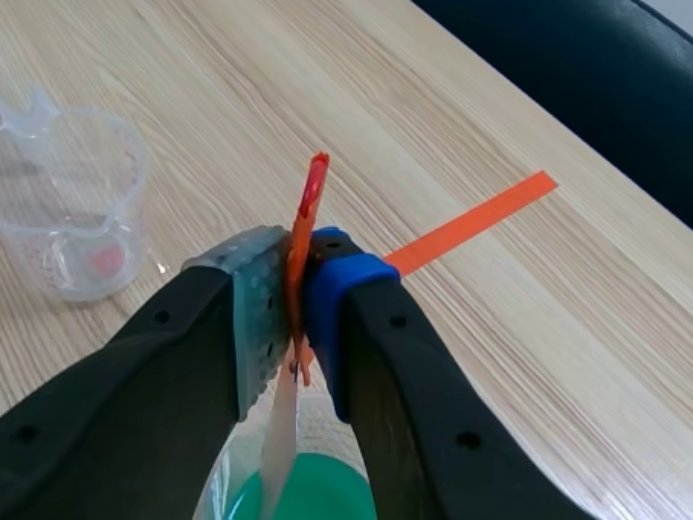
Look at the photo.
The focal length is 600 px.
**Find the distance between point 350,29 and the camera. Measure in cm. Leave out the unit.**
56.7

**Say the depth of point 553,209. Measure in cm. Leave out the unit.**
46.9

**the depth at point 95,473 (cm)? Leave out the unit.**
6.8

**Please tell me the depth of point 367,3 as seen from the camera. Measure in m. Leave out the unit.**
0.598

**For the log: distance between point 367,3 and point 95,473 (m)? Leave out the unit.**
0.604

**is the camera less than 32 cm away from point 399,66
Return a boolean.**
false

